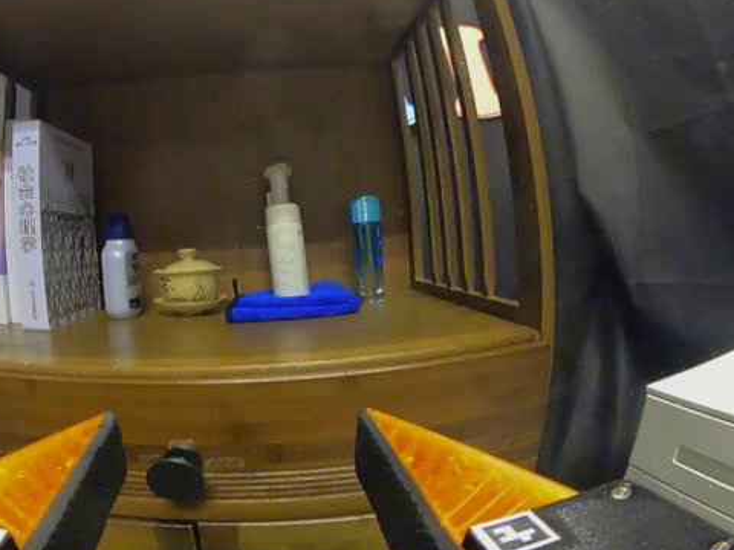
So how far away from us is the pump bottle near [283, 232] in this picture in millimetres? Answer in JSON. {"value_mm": 696}
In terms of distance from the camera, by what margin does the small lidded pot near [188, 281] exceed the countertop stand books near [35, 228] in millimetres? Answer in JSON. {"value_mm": 142}
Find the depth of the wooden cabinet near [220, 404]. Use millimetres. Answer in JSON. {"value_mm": 328}
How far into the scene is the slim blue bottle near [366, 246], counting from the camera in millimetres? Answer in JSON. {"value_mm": 718}
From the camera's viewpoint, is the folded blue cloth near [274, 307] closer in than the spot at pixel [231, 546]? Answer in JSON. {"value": false}
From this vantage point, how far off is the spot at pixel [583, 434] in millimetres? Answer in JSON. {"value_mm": 1314}
